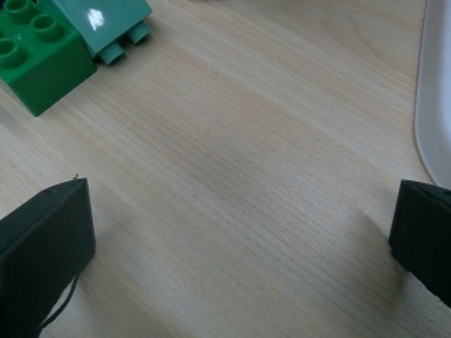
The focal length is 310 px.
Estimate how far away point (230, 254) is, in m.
0.096
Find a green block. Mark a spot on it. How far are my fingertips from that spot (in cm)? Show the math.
Where the fingertips would meet: at (237, 186), depth ~ 11.2 cm
Green block: at (21, 41), depth ~ 11.0 cm
Ahead = object depth - fingertip depth = 11.0 - 11.2 = -0.2 cm
Right of the fingertips ~ -7.8 cm
Down from the fingertips ~ -5.3 cm
Distance = sqrt(ahead**2 + right**2 + down**2) = sqrt((-0.2)**2 + (-7.8)**2 + (-5.3)**2) = 9.4 cm
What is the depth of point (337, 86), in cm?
12.6
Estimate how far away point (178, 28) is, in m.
0.142
